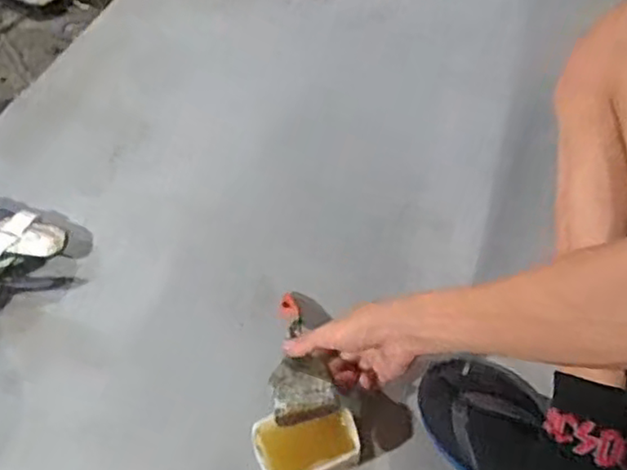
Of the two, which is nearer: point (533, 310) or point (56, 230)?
point (533, 310)

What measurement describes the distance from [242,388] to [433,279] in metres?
0.249

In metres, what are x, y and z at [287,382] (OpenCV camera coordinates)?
(-0.026, 0.148, 0.648)

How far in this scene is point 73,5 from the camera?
114.9cm

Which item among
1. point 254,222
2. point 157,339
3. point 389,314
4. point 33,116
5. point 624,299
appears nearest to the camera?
point 624,299

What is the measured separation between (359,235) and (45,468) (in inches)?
17.59

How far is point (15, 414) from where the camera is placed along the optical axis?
0.721 m

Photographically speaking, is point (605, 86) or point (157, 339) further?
point (157, 339)

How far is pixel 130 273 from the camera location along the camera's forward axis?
79.6 cm

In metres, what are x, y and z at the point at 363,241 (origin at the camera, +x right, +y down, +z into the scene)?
(0.062, 0.008, 0.798)

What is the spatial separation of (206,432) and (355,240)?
0.940ft

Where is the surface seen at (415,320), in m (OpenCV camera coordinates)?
(0.088, 0.074, 0.561)

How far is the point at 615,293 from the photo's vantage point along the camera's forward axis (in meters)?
0.427

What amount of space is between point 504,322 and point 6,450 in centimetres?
55.6

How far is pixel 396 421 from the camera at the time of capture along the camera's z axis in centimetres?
68.2

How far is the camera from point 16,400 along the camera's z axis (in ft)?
2.381

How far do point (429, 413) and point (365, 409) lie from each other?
0.070 m

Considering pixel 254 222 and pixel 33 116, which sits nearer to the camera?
pixel 254 222

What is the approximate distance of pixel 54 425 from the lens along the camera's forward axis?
717 millimetres

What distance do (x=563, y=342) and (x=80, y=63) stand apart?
0.832 meters

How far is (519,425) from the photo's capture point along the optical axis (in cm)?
61.0

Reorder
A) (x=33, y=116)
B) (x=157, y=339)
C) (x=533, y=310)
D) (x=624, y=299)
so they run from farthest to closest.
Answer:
(x=33, y=116), (x=157, y=339), (x=533, y=310), (x=624, y=299)

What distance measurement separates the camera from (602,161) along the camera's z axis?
525mm
